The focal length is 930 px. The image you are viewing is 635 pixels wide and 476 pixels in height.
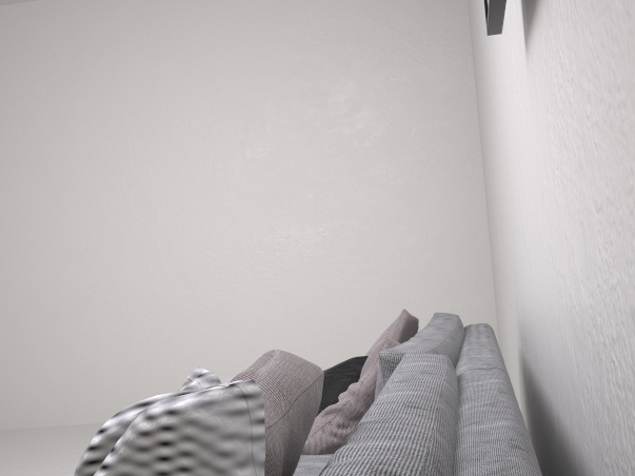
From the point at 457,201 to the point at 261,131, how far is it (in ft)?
4.95

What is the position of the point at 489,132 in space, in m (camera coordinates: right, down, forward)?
(0.81, -0.50, 4.43)

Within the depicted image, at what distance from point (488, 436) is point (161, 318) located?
235 inches

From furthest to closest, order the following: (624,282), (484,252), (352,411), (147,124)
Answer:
(147,124) > (484,252) > (352,411) > (624,282)

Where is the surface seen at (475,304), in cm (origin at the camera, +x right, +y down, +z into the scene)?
(111, 47, 654)

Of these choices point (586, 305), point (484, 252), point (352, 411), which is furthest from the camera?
point (484, 252)

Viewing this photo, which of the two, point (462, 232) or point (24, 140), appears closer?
point (462, 232)

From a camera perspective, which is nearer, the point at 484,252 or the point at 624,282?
the point at 624,282

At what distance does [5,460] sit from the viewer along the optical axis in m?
5.64

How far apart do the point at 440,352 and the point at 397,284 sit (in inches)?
181

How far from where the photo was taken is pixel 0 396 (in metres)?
7.11

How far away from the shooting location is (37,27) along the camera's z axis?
23.4 feet

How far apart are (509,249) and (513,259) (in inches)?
10.4

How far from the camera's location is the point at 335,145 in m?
6.74

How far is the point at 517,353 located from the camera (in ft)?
11.2

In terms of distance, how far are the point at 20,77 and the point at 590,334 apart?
6.67 m

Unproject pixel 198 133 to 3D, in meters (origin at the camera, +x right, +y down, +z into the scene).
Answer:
(-0.87, -0.77, 6.91)

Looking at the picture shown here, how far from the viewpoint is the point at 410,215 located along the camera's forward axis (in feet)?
21.8

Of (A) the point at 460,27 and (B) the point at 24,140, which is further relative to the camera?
(B) the point at 24,140

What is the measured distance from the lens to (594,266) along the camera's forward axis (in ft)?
3.47

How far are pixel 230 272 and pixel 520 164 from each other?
4754 millimetres

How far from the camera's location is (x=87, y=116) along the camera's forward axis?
23.2ft

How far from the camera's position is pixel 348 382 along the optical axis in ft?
9.09
